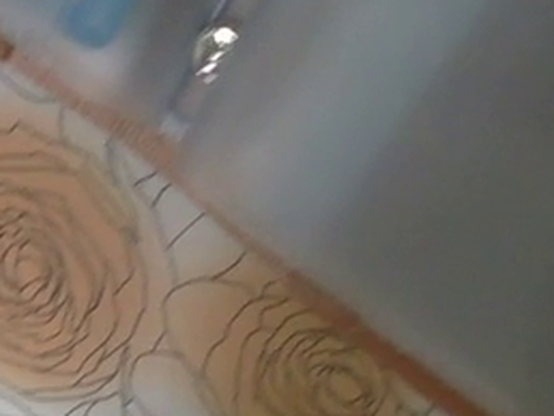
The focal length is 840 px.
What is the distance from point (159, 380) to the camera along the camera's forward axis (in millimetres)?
109

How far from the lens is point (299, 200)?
98mm

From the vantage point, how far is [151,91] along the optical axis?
101 millimetres

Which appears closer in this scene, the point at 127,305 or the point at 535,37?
the point at 535,37

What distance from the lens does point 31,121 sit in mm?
108

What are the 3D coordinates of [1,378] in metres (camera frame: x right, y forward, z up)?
(-0.040, 0.119, -0.025)

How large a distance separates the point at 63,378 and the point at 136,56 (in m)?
0.05

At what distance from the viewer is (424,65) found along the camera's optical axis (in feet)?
0.29

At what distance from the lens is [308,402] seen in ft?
0.34

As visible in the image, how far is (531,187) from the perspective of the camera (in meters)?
0.09

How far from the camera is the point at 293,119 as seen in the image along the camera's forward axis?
96 millimetres

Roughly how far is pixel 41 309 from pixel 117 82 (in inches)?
1.32

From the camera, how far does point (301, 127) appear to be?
0.10 metres

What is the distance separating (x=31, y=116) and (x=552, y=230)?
65mm

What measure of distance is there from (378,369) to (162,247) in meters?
0.03

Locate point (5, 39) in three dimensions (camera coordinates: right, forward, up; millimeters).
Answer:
(-34, 106, 21)

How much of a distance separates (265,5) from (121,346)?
0.157 feet

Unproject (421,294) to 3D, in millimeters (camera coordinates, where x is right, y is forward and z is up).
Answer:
(16, 95, -10)

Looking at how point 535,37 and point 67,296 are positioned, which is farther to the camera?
point 67,296
